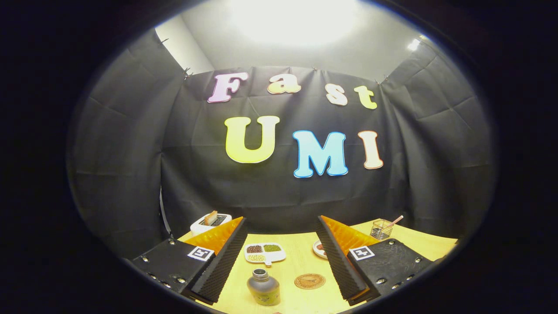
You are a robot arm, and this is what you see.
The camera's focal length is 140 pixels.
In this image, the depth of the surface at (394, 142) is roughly 87 centimetres.
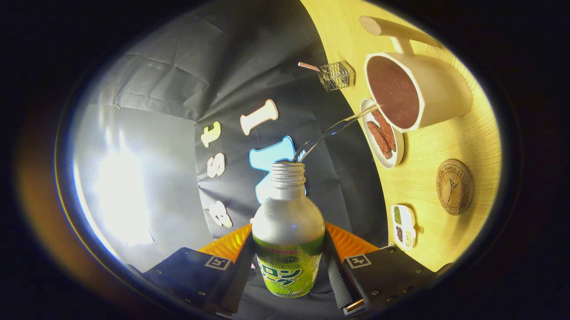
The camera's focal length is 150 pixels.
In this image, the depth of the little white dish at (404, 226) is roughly 26 centimetres.
